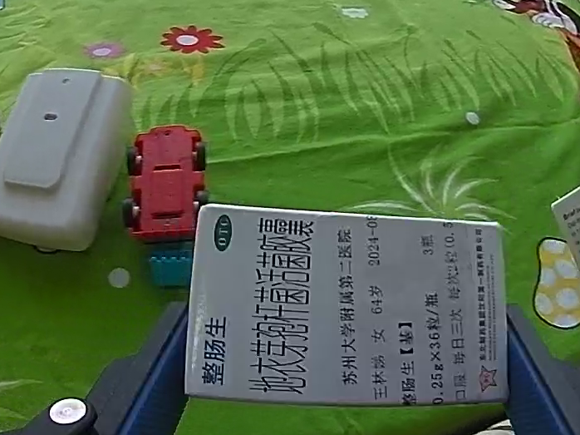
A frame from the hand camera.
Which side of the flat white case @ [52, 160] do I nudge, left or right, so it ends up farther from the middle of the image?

Right

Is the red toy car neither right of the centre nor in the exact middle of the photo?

Yes

